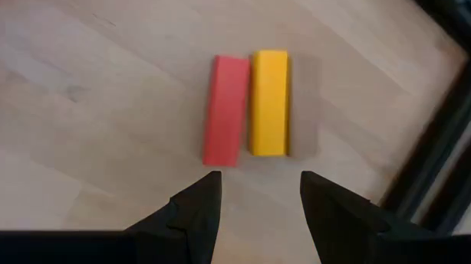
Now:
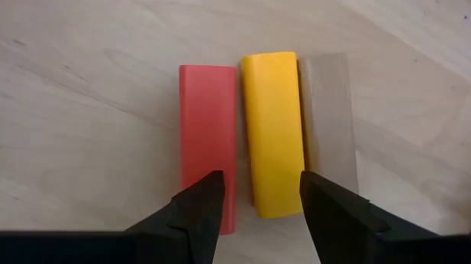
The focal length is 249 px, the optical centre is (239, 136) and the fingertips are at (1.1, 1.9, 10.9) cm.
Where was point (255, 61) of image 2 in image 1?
[261, 56]
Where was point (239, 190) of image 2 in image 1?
[241, 141]
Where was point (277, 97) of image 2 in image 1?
[272, 85]
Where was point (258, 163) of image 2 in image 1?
[256, 132]
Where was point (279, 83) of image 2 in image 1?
[275, 75]
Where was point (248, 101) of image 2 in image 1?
[254, 82]
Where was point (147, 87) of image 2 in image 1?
[187, 60]
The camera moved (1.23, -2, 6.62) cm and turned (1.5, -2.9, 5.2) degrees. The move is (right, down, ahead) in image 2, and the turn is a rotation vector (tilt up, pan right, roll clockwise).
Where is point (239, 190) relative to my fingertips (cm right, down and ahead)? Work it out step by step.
In image 1: (241, 141)
Lens distortion: small
With the camera's turn undone = (241, 141) rotated by (-1.5, 2.9, -5.2) degrees = (254, 147)
Parallax in y = 147 - 190 = -43 px
Pixels from centre = 147 - 136 = 11 px
Depth = (focal length · move down - pixels from centre · move ahead) / parallax = (249 · (-2) - 11 · 6.62) / (-43) = (-498 - 72.82) / (-43) = -570.82 / (-43) = 13.3 cm
Right of the camera = (x - centre x) · depth / focal length = (239 - 239) · 13.3 / 249 = 0.0 cm
Down from the camera = (y - centre y) · depth / focal length = (190 - 136) · 13.3 / 249 = 2.9 cm
From the fingertips = (right, down, depth) - fingertips = (0.0, 2.9, 13.3) - (1.1, 1.9, 10.9) = (-1.1, 1.0, 2.4) cm
Between the fingers? no
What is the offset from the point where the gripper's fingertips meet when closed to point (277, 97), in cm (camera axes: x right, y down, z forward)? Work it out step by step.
In image 1: (272, 85)
Lens distortion: small
With the camera's turn undone = (272, 85) rotated by (-1.5, 2.9, -5.2) degrees = (280, 88)
Parallax in y = 88 - 97 = -9 px, too small to triangulate
Estimated depth ≈ 10.8 cm
Right of the camera = (x - centre x) · depth / focal length = (277 - 239) · 10.8 / 249 = 1.6 cm
Down from the camera = (y - centre y) · depth / focal length = (97 - 136) · 10.8 / 249 = -1.7 cm
From the fingertips = (right, down, depth) - fingertips = (1.6, -1.7, 10.8) - (1.1, 1.9, 10.9) = (0.5, -3.6, -0.1) cm
Between the fingers? no
